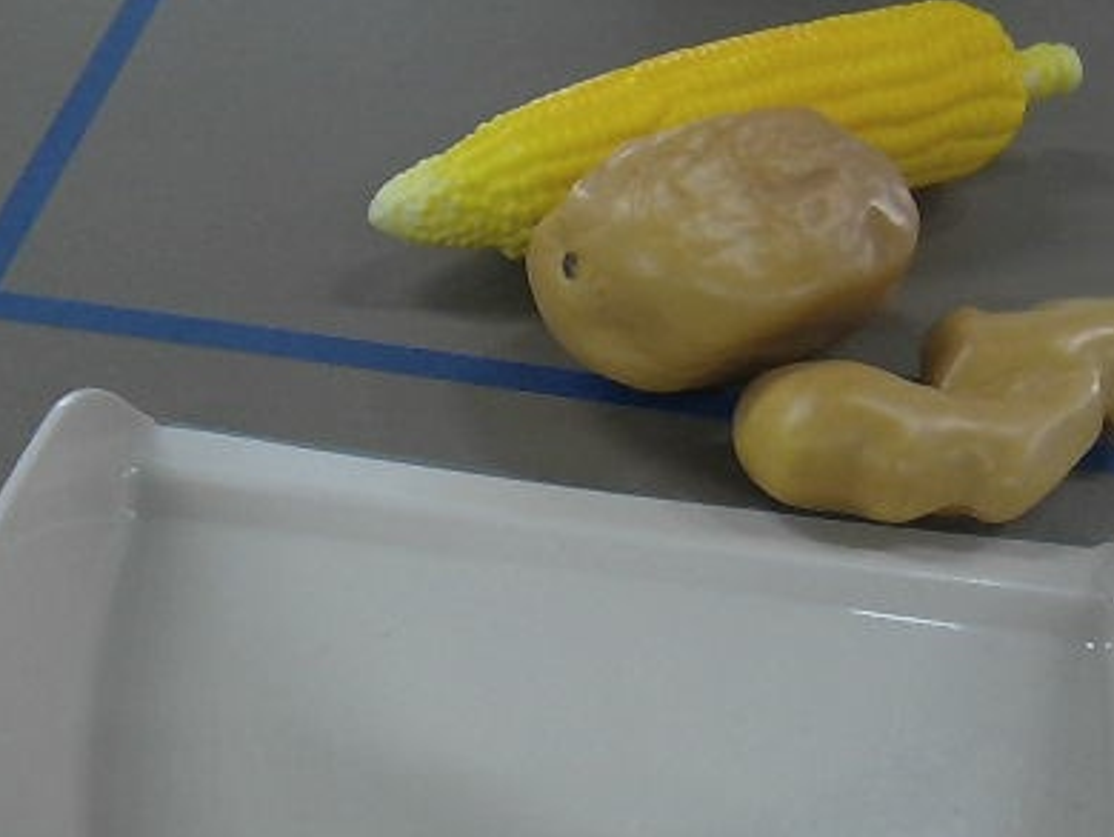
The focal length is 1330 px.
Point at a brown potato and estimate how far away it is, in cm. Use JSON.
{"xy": [726, 247], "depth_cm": 28.1}
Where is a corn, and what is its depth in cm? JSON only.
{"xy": [929, 81], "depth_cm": 34.6}
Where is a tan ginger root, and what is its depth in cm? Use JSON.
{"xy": [835, 432], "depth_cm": 28.1}
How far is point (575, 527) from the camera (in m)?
0.29
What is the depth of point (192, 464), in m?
0.29
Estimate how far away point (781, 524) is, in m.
0.29
